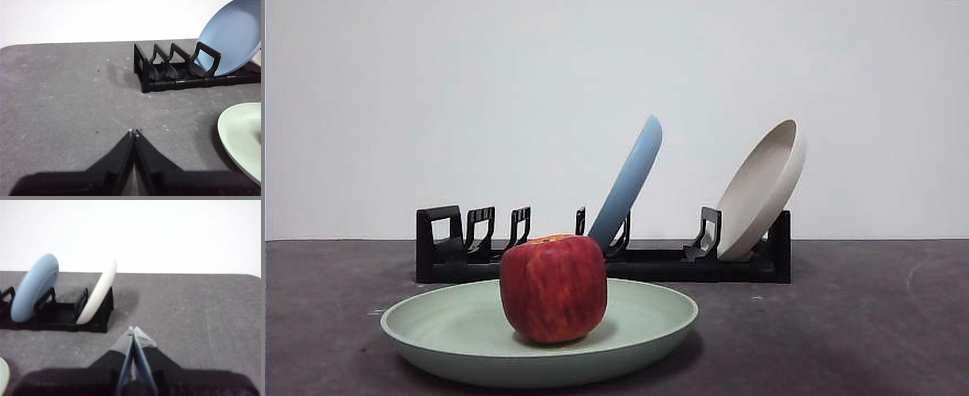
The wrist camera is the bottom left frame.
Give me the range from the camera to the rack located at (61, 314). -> Roughly 53.8 centimetres.
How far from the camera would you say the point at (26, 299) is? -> 40.9 centimetres from the camera.
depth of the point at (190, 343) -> It's roughly 43.9 centimetres from the lens.
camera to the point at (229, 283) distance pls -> 70.2 centimetres.
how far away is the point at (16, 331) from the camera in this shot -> Maybe 48.3 centimetres.
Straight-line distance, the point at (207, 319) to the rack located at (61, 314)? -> Best guess: 41.8 centimetres.
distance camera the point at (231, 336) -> That's 45.4 centimetres.
